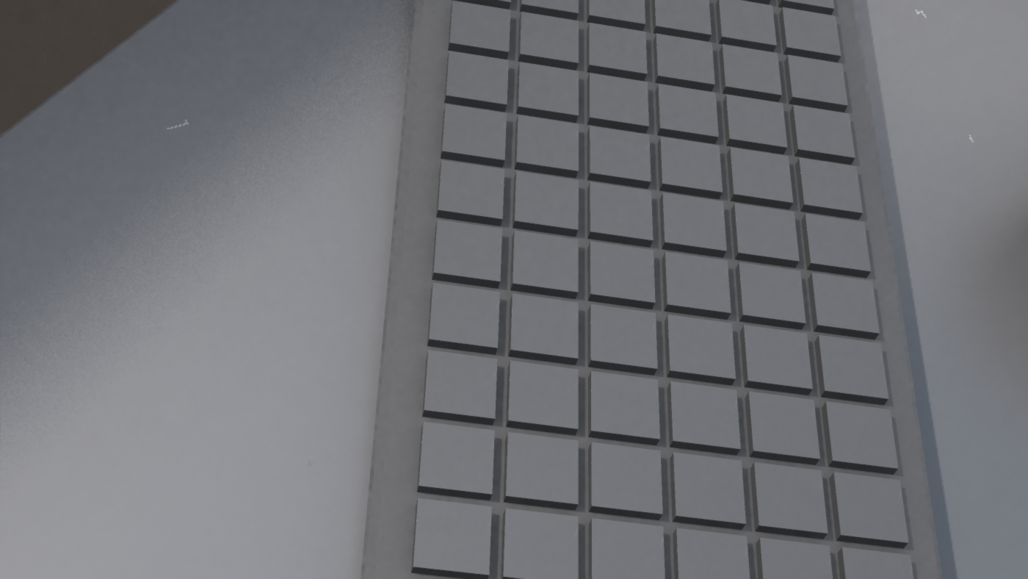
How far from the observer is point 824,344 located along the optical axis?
0.38 meters

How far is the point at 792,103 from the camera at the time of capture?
42.5 centimetres

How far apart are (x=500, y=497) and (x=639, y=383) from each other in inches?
1.77

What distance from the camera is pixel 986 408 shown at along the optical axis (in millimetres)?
395

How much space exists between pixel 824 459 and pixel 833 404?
14 millimetres

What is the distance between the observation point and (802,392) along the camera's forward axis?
1.205 ft

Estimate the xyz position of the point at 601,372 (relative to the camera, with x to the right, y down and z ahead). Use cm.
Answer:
(2.0, 1.9, 35.7)

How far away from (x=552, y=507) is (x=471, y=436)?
24 millimetres

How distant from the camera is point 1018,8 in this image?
491 mm

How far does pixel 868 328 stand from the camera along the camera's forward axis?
1.247 ft

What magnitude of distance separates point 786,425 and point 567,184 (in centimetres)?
8.2

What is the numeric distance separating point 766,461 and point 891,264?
74mm

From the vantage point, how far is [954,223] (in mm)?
430

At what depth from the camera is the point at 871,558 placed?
1.123 ft

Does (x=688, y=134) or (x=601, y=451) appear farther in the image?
(x=688, y=134)

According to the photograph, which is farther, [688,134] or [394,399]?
[688,134]

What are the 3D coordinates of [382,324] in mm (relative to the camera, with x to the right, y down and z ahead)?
(-32, 8, 374)

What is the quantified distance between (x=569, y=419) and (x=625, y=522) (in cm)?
2.7

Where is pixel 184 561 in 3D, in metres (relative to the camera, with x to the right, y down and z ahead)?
(-0.070, 0.058, 0.329)

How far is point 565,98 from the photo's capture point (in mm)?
406
